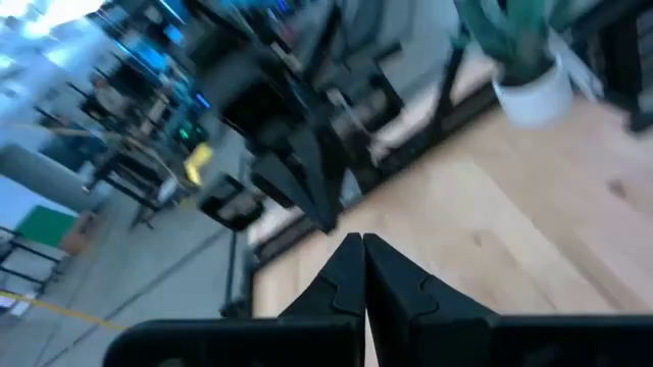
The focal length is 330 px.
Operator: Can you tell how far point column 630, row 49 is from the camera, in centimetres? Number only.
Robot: 56
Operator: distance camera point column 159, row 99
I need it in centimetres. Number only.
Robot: 468
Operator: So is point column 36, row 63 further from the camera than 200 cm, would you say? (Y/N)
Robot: Y.
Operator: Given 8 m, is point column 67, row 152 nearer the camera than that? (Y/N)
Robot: Y.
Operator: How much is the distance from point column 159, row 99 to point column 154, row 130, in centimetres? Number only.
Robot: 50
